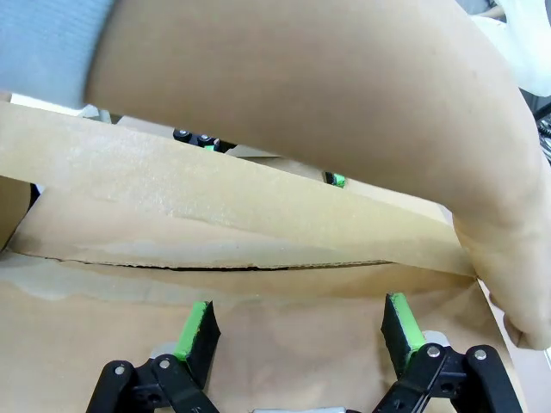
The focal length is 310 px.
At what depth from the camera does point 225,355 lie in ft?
0.48

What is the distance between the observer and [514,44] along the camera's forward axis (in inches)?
14.35

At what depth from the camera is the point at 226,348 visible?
150 mm

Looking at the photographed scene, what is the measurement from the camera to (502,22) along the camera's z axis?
397 millimetres

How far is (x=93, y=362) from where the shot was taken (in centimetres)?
13.3

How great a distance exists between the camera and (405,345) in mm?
102
